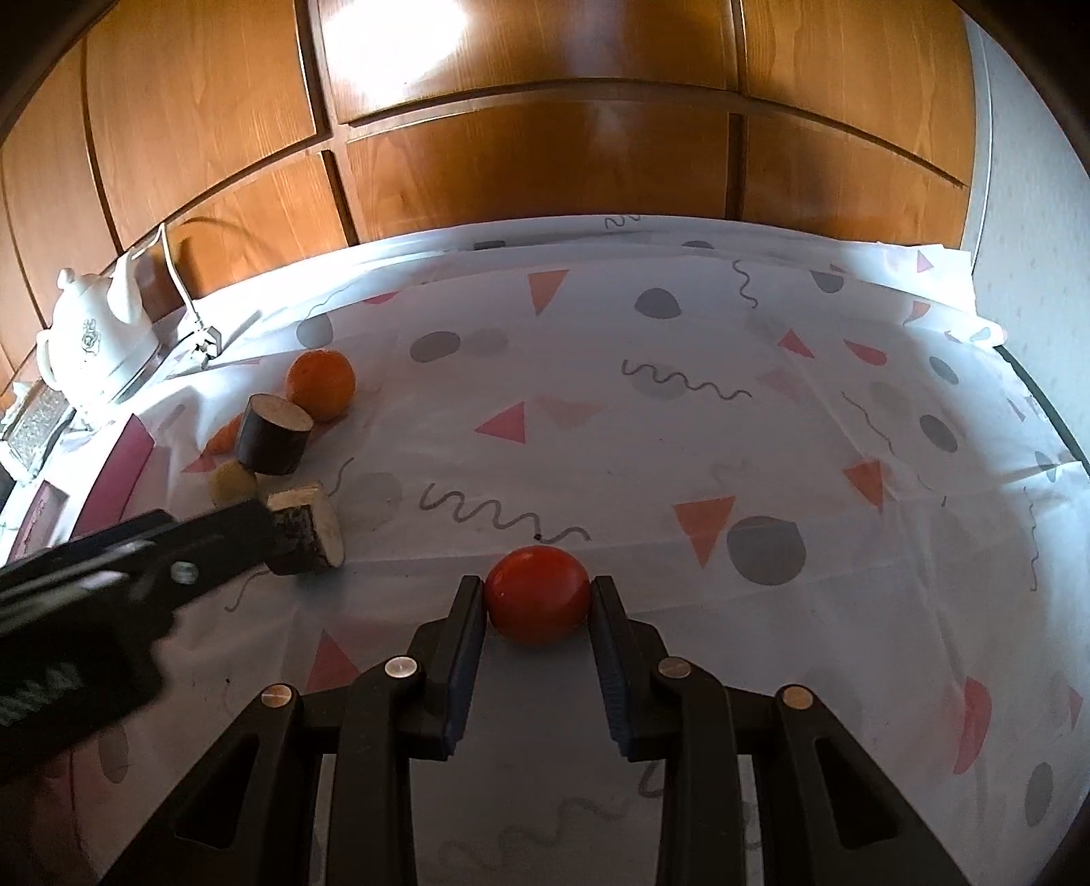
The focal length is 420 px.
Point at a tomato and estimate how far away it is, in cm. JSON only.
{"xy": [539, 595], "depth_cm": 10.8}
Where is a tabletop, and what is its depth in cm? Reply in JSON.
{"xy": [784, 423], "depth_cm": 17.0}
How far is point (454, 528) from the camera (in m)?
0.150
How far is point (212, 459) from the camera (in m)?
0.191
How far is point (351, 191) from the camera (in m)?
0.318
